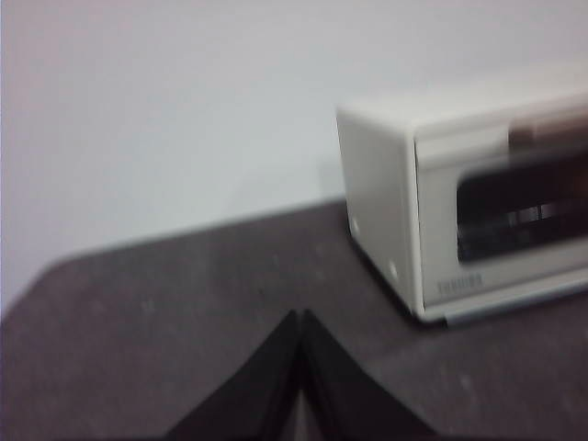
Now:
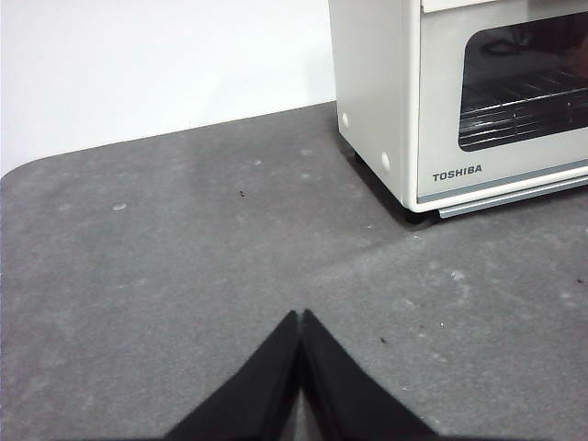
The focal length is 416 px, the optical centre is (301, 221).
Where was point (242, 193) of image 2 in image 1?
[261, 291]
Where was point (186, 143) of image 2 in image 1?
[209, 240]
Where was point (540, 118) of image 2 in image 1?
[530, 233]
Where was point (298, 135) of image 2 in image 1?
[312, 232]
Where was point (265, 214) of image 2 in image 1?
hidden
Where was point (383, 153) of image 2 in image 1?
[391, 263]
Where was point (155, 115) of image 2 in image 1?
[181, 213]
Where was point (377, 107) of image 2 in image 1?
[383, 221]
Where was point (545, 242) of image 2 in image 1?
[546, 348]
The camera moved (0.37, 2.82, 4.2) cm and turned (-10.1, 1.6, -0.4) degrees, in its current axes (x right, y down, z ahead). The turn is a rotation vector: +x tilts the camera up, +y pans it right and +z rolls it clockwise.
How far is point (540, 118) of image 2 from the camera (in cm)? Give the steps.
Match in image 1: (530, 233)
Lens distortion: small
With the camera's turn undone = (530, 233) rotated by (10.1, -1.6, 0.4) degrees = (517, 161)
Parallax in y = 161 - 118 = 43 px
Pixels from centre = 161 - 221 = -60 px
Depth = (focal length · move down - pixels from centre · move ahead) / parallax = (416 · 2.82 - (-60) · 4.2) / 43 = (1173.12 - (-252)) / 43 = 1425.12 / 43 = 33.1 cm
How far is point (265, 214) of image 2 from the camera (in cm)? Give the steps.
Match in image 1: hidden, so can't triangulate
Depth ≈ 43.1 cm
